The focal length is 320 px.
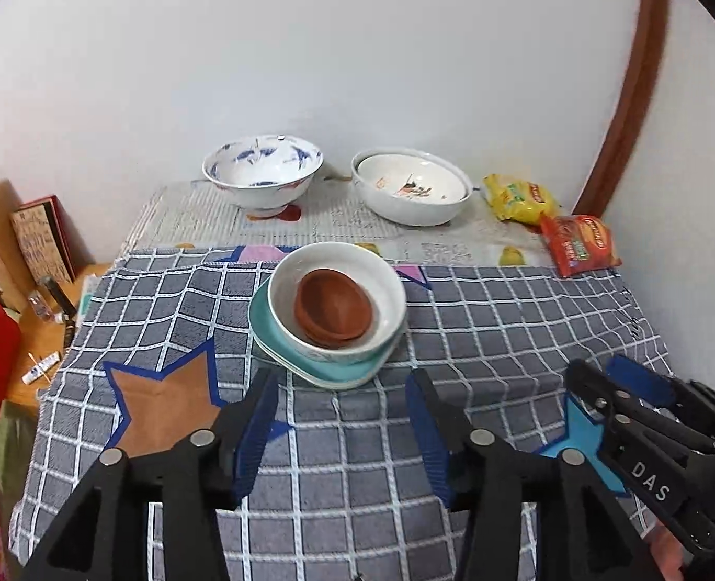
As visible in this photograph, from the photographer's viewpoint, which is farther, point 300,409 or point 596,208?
point 596,208

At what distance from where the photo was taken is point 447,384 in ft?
0.966

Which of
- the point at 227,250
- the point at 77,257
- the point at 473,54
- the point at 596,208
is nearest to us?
the point at 227,250

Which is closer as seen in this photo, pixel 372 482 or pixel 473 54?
pixel 372 482

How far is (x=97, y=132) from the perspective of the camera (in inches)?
15.94

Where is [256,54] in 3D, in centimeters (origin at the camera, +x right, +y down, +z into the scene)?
(-15.6, -38.0, 39.7)

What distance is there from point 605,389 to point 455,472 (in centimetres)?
11.3

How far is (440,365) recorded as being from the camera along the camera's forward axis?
33.2cm

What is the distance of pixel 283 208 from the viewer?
19.07 inches

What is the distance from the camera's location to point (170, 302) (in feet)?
1.061

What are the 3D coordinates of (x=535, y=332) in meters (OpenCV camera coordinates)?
(0.237, 0.055, 0.379)

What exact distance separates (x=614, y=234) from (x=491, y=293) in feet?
1.756

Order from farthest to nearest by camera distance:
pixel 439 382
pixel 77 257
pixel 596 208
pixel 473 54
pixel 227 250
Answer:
1. pixel 596 208
2. pixel 77 257
3. pixel 473 54
4. pixel 227 250
5. pixel 439 382

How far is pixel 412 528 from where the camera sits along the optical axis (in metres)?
0.213

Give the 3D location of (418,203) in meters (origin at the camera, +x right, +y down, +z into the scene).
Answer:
(0.083, -0.116, 0.418)

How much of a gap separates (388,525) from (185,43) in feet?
2.234

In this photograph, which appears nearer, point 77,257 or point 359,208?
point 359,208

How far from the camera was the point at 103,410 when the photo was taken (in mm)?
218

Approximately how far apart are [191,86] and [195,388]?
47.7 centimetres

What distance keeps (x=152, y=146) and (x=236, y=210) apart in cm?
23.1

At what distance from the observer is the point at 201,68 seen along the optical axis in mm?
390

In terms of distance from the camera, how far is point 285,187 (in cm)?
40.1

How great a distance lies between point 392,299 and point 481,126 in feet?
1.499
